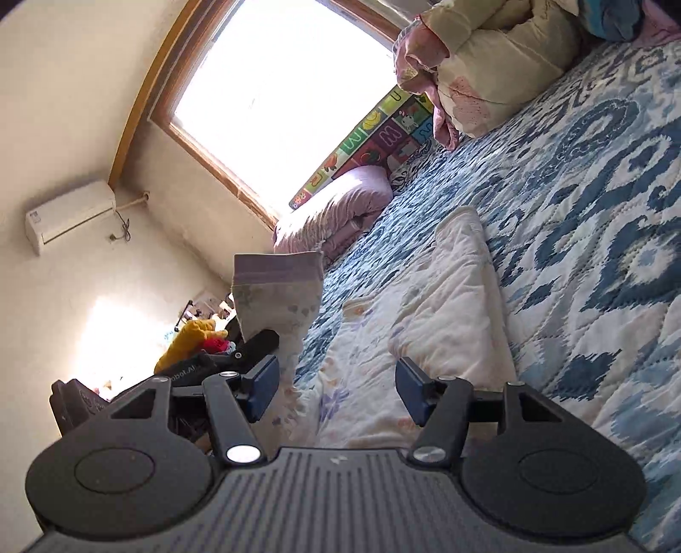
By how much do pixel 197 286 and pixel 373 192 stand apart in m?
1.649

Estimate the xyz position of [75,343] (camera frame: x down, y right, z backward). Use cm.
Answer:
(33.8, -156.2, -139.7)

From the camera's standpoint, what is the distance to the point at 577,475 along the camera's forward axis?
1.55 inches

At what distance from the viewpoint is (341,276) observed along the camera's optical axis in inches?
38.53

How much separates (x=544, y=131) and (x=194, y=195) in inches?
91.70

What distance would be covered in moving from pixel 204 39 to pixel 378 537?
247.0 cm

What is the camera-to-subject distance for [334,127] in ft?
5.756

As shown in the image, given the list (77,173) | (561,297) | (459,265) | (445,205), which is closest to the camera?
(561,297)

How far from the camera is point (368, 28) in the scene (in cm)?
137.8

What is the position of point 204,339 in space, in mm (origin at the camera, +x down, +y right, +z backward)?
(119, -304, -681)

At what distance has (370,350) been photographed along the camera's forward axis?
341mm

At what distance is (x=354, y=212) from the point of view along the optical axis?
1.314 m

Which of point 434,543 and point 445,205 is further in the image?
point 445,205

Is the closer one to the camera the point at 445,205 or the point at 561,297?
the point at 561,297

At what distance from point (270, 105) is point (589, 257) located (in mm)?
2068

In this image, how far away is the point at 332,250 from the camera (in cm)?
141.8

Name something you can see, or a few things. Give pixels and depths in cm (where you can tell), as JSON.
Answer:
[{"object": "purple band", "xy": [277, 269]}, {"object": "quilt", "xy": [596, 221], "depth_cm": 17.8}, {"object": "window", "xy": [272, 94]}]

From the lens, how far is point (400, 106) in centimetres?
148.2
